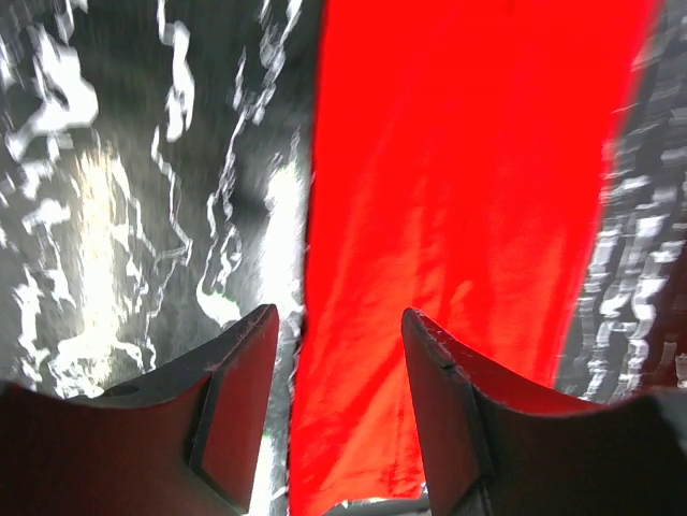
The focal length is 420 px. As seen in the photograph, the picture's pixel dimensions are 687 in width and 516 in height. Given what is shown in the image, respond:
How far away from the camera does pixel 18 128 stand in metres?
0.20

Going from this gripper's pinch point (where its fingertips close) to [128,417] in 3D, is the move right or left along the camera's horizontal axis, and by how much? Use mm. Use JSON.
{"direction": "left", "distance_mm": 23}

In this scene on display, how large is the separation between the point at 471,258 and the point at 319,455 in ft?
0.60

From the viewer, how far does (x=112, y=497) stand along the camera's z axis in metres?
0.05

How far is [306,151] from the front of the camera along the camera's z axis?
0.823 ft

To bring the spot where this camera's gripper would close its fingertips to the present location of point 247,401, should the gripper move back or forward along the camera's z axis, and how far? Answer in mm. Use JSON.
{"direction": "back", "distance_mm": 43}

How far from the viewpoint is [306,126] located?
0.809ft

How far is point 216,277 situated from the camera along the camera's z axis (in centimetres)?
25.4

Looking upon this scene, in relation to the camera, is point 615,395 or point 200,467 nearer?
point 200,467

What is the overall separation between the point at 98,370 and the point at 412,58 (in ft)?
0.86

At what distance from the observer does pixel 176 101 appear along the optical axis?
22.1 cm

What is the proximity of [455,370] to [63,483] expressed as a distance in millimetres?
70

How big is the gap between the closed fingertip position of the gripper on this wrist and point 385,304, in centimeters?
14.8

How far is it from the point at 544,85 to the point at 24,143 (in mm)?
309

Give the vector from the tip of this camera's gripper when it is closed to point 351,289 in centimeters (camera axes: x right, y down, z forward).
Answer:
(0.6, -0.1, 13.2)

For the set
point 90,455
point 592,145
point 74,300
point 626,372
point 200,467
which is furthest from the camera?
point 626,372

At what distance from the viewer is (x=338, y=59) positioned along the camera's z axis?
0.781ft

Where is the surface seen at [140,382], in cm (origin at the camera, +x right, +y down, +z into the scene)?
(-3.9, 2.3, 7.8)

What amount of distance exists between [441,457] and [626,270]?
363 millimetres

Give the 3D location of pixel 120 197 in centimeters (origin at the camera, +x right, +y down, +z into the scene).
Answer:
(-12.1, -3.5, 22.5)

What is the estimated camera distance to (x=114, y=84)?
8.25 inches

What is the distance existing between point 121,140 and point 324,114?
111 mm

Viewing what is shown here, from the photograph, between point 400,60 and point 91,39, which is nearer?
point 91,39

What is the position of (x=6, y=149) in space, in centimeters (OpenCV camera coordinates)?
(-16.6, -5.5, 20.3)

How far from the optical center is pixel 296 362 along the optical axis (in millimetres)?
288

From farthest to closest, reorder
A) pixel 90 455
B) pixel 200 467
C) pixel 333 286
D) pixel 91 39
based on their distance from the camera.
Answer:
pixel 333 286 → pixel 91 39 → pixel 200 467 → pixel 90 455

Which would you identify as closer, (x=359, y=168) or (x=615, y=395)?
(x=359, y=168)
